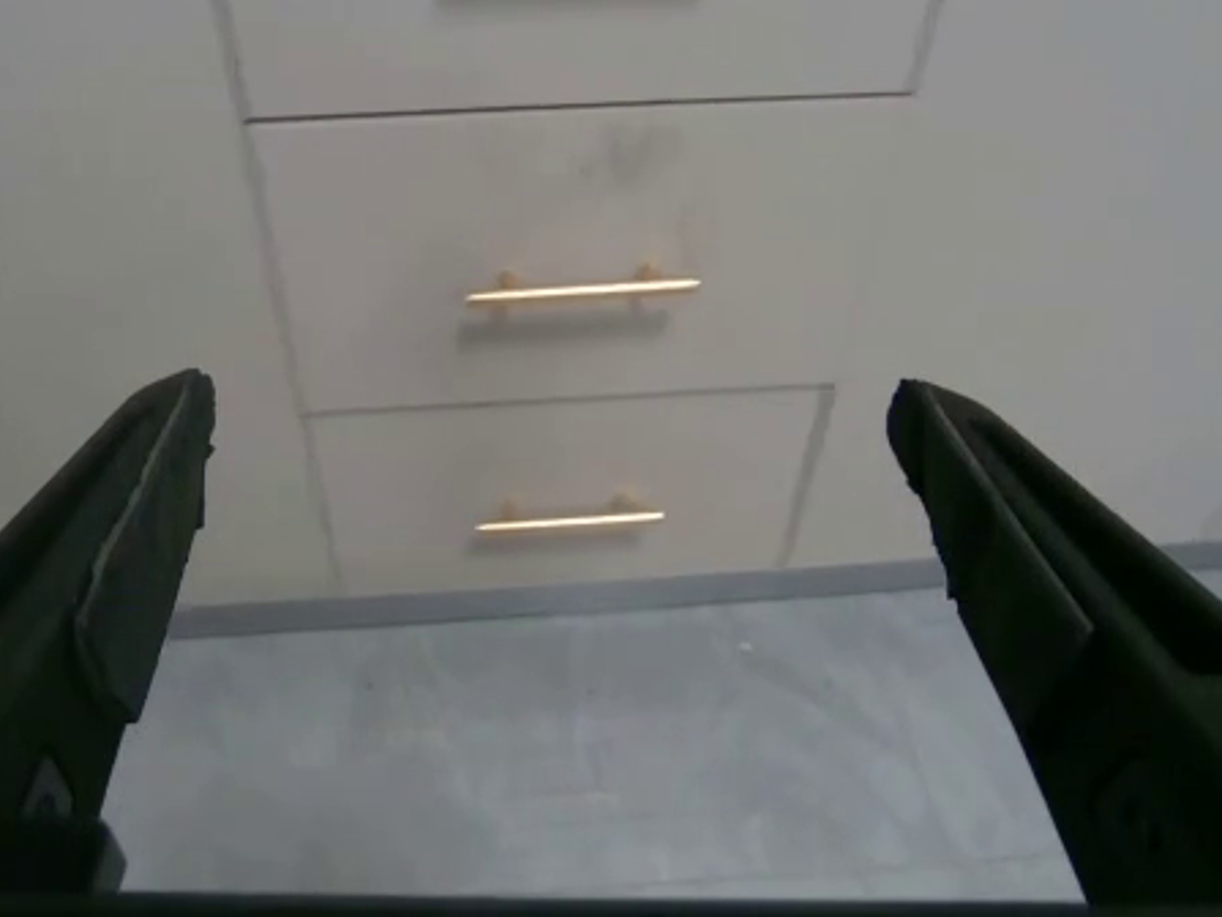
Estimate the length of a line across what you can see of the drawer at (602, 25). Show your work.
Actual span ≈ 43.2 cm
Endpoints: (235, 25), (920, 25)
Span in the image = 920 - 235 = 685 px
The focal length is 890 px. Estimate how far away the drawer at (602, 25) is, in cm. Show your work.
Depth = focal length * actual span / span in the image = 890 * 43.2 / 685 = 56.1 cm
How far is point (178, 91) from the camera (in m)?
0.541
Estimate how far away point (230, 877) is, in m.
0.710
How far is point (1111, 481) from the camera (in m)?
0.902
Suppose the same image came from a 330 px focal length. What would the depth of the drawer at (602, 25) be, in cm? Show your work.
Depth = focal length * actual span / span in the image = 330 * 43.2 / 685 = 20.8 cm
